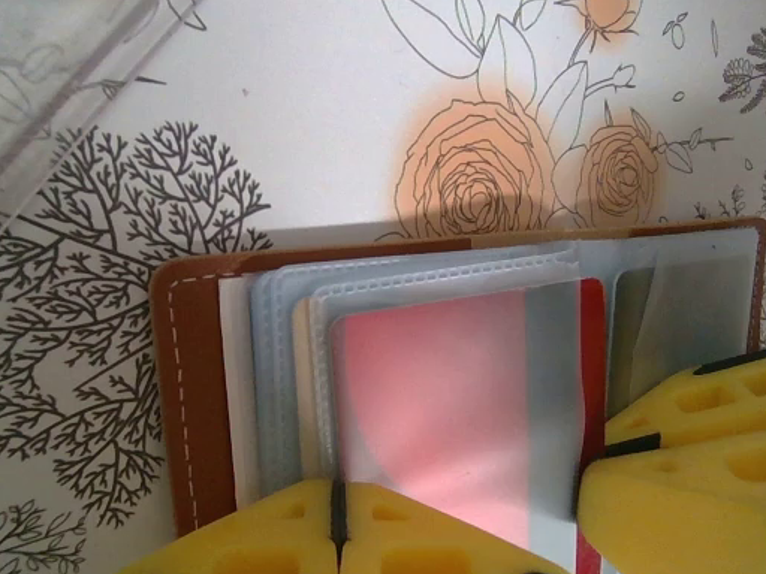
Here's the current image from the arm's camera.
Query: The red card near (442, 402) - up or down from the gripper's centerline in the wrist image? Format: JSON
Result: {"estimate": "up"}
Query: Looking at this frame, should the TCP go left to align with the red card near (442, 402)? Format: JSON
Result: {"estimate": false}
